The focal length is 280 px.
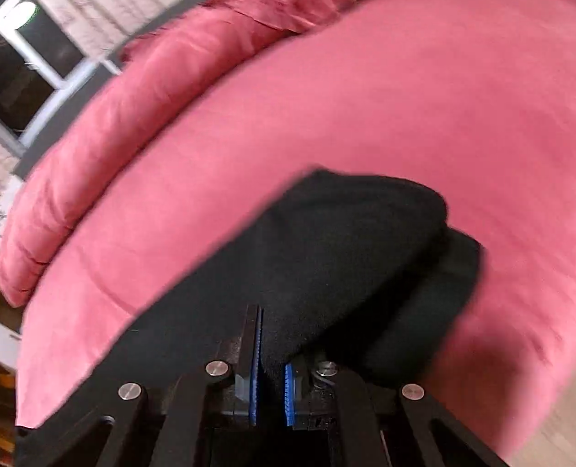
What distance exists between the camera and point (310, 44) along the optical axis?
50.7 centimetres

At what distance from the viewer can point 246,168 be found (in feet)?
1.072

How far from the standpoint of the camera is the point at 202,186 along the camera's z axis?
0.353 m

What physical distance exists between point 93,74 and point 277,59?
59.47 inches

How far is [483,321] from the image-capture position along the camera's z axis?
12.8 cm

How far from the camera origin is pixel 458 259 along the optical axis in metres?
0.140

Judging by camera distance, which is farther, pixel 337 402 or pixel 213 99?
pixel 213 99

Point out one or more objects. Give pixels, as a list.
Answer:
- pants (344, 249)

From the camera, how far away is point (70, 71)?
4.153 ft

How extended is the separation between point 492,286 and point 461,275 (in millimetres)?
29

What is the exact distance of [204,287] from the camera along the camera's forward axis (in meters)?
0.221

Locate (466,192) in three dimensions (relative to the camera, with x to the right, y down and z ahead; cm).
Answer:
(13.4, -3.0, 17.9)

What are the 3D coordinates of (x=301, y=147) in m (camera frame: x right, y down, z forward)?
(0.015, -0.095, 0.301)

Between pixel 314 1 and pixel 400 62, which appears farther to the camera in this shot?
pixel 314 1

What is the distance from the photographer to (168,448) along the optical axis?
0.130ft

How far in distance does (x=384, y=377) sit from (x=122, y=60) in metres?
1.955

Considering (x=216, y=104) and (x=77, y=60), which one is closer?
(x=216, y=104)

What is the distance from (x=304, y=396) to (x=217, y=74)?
69.3 cm
